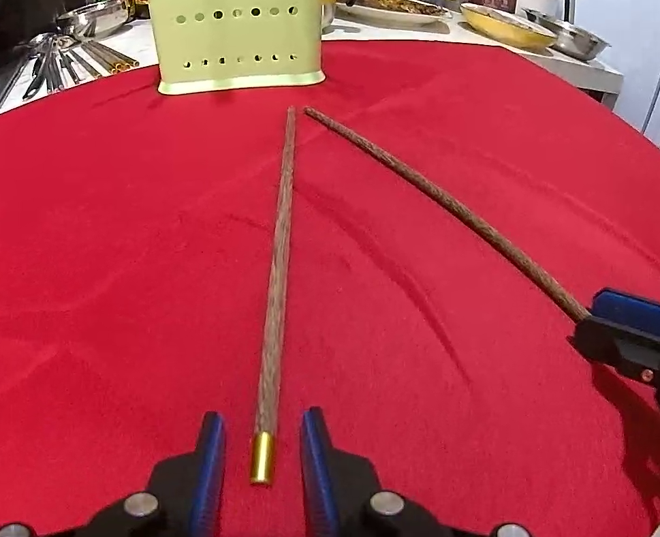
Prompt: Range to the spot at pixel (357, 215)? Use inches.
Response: Roughly 8.1 inches.

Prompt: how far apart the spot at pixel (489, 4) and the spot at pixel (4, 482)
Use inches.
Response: Roughly 38.9 inches.

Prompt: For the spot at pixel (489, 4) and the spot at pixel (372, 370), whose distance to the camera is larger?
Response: The spot at pixel (489, 4).

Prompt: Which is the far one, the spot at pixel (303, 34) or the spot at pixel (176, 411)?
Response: The spot at pixel (303, 34).

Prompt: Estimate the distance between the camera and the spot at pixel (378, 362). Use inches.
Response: Roughly 5.8 inches.

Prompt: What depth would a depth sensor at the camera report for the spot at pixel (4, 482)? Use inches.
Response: Roughly 3.8 inches.

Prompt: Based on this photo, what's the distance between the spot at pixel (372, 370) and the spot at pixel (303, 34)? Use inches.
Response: Roughly 10.9 inches.

